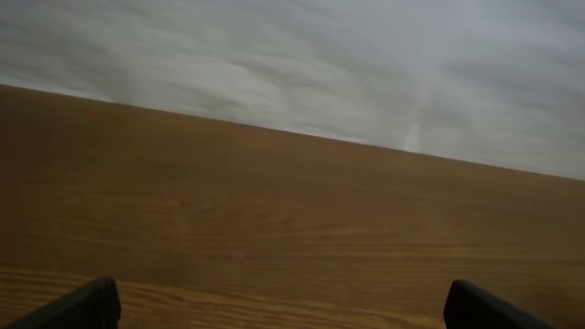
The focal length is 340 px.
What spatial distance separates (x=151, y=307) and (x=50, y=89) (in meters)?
0.529

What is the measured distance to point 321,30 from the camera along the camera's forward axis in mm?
560

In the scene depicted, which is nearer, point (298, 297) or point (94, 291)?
point (94, 291)

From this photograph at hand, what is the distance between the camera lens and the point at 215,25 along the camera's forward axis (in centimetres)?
55.4

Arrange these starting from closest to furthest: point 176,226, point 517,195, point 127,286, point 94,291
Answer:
point 94,291, point 127,286, point 176,226, point 517,195

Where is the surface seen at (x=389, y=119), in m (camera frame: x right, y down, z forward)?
(0.180, -0.082, 0.641)

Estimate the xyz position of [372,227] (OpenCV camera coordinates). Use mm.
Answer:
(100, 80, 429)

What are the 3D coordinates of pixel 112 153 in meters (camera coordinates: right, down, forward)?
(-0.255, -0.015, 0.469)

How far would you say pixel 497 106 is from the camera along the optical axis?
62.9cm

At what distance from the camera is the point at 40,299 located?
0.860 feet

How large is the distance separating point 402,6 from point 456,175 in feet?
0.990

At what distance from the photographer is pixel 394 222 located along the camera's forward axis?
450 mm

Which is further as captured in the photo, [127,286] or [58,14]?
[58,14]

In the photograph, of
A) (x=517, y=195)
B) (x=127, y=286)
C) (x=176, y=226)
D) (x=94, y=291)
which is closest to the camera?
(x=94, y=291)

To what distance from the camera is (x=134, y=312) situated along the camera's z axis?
0.268m

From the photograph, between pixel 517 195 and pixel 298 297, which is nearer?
pixel 298 297

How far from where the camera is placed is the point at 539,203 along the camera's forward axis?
1.903ft

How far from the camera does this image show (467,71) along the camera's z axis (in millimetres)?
596

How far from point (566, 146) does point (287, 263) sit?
64.0 centimetres

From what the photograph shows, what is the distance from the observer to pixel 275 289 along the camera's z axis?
0.316m

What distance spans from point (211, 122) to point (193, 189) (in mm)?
222

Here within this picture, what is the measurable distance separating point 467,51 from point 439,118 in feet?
0.398

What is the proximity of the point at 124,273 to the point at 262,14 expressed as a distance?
433mm
